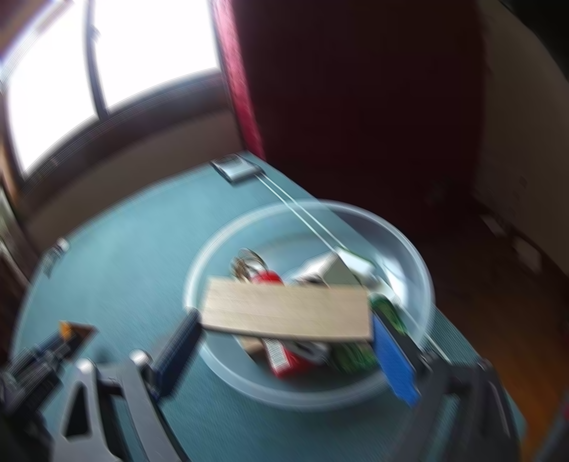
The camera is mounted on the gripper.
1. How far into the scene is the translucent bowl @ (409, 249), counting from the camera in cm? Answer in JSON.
{"estimate_cm": 19.7}
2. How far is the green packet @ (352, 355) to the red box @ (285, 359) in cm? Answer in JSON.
{"estimate_cm": 4.9}
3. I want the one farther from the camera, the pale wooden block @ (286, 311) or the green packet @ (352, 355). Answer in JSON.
{"estimate": "green packet"}
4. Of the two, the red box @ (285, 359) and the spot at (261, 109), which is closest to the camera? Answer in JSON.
{"estimate": "red box @ (285, 359)"}
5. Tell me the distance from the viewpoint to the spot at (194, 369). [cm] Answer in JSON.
{"estimate_cm": 16.3}
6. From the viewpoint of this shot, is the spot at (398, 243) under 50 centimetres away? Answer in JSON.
{"estimate": true}
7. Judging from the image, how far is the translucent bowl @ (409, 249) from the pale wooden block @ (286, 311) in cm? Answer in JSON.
{"estimate_cm": 15.7}
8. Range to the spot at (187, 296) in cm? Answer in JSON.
{"estimate_cm": 18.1}
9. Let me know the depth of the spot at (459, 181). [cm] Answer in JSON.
{"estimate_cm": 104.1}
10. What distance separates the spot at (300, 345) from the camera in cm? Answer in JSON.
{"estimate_cm": 13.5}
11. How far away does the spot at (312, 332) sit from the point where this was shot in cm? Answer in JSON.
{"estimate_cm": 10.0}
